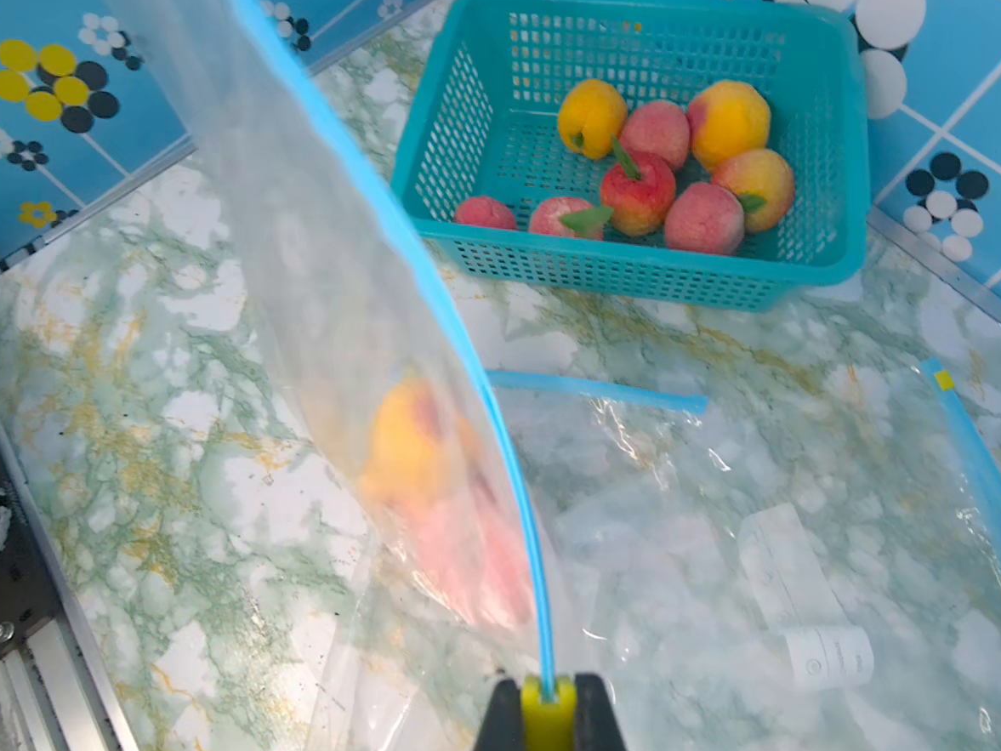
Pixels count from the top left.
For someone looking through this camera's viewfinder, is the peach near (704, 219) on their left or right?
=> right
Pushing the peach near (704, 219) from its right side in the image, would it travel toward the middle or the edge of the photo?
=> the middle
